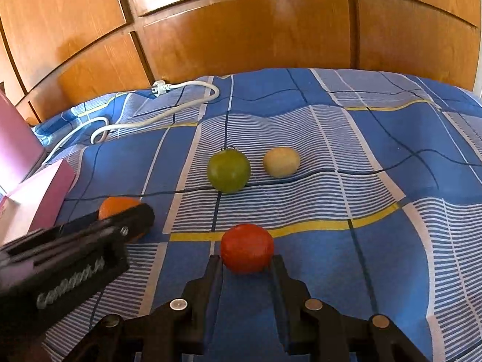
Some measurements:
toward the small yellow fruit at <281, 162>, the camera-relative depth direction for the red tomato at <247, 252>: farther
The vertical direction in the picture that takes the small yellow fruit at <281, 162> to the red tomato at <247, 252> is down.
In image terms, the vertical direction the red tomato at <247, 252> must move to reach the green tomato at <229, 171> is up.
